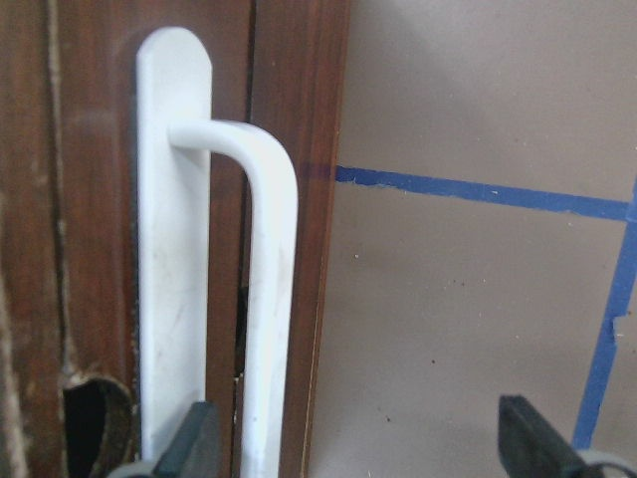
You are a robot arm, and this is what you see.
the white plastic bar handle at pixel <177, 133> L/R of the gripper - Left
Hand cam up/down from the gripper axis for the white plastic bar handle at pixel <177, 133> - Up
